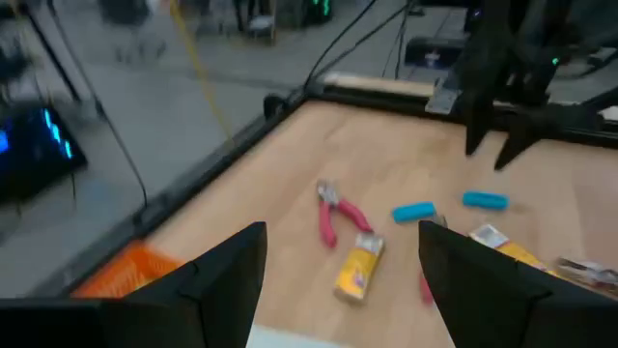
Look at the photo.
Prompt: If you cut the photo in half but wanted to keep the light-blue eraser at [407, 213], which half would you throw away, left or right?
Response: Left.

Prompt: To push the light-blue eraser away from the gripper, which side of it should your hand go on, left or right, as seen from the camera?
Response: Left.

